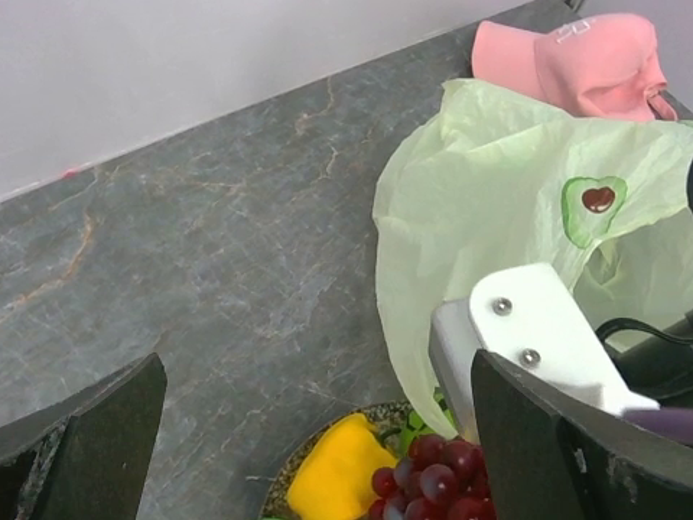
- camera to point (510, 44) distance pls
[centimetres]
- Maybe 74.8 centimetres.
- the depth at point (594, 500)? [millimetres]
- That's 83 millimetres.
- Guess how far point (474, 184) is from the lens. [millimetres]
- The depth is 478 millimetres.
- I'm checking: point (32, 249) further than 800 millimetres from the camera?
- No.
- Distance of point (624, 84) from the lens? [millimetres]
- It's 718 millimetres away.
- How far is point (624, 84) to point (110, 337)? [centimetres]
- About 66.1 centimetres apart.
